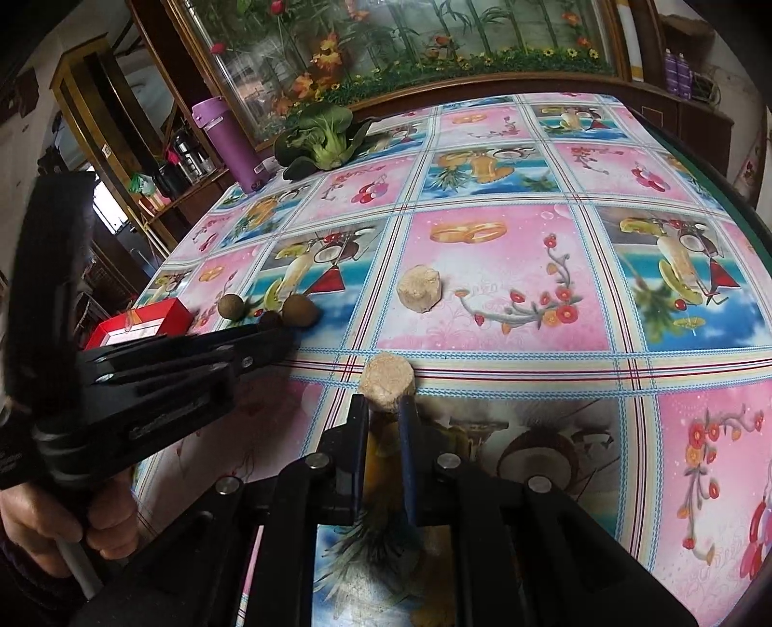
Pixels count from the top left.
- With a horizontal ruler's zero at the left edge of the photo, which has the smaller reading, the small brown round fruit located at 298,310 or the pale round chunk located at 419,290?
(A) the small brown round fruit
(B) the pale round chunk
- (A) the small brown round fruit
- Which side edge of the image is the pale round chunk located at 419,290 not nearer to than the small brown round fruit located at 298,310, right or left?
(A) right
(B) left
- (B) left
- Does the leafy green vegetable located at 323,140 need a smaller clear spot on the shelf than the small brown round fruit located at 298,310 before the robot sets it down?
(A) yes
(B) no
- (B) no
